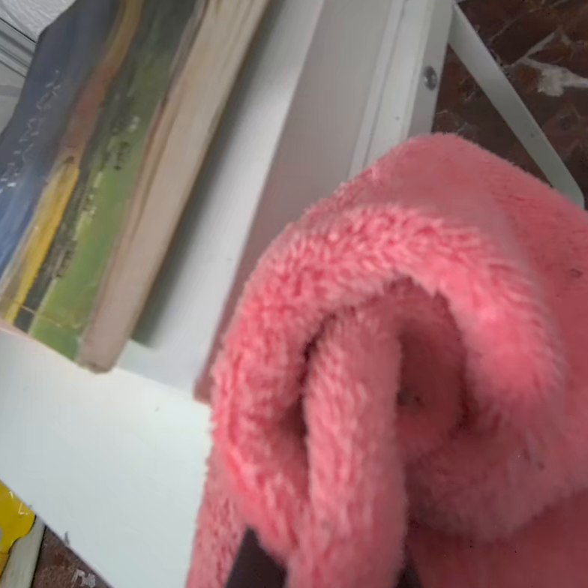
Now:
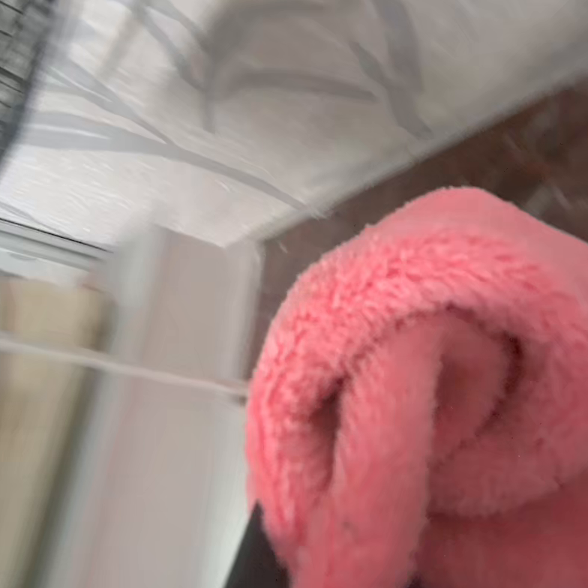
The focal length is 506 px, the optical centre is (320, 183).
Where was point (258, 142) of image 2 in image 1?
out of view
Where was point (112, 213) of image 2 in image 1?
hidden
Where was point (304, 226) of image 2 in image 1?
hidden
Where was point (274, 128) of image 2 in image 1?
out of view
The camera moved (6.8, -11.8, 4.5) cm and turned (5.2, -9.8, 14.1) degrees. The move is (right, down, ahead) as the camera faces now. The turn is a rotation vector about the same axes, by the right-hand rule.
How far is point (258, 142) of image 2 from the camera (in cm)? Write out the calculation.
Same point in image 1: out of view, so can't triangulate
Estimated depth ~ 50.1 cm
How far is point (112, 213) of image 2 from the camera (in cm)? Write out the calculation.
Same point in image 1: hidden, so can't triangulate
Estimated depth ~ 70.6 cm
